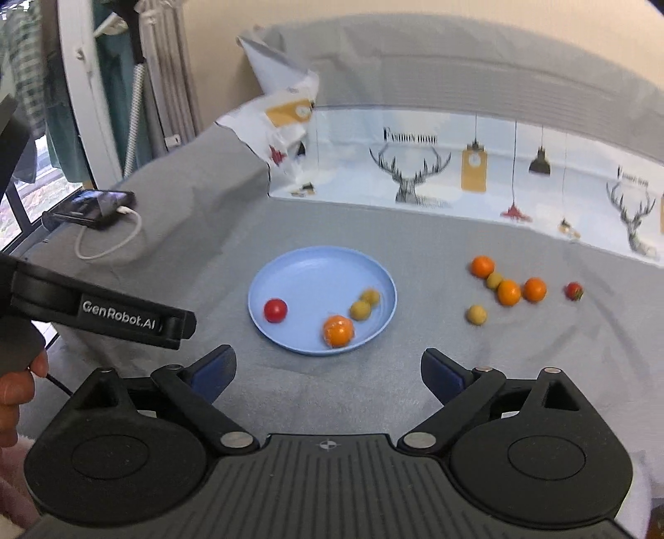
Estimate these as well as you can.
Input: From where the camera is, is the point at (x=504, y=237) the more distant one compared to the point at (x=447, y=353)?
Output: yes
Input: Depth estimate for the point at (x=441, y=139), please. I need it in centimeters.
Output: 63.3
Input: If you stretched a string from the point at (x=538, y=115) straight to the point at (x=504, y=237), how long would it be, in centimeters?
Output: 32.2
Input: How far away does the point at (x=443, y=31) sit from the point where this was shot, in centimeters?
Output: 50.3
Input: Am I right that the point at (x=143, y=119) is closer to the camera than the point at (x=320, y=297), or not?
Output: no
